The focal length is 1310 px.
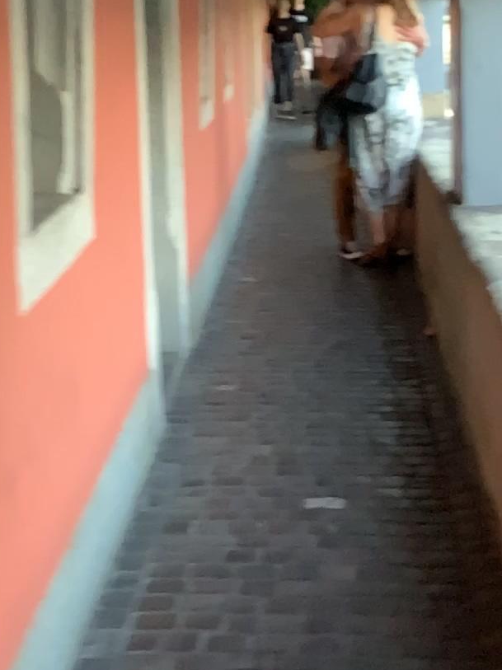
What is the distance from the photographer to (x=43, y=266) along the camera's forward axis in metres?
2.81

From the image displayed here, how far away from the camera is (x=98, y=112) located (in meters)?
3.45

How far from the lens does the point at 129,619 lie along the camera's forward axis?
3.05m

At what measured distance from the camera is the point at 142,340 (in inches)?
166

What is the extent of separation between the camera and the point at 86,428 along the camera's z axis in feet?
10.9

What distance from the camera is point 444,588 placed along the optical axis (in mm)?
3165

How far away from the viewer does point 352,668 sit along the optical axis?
111 inches
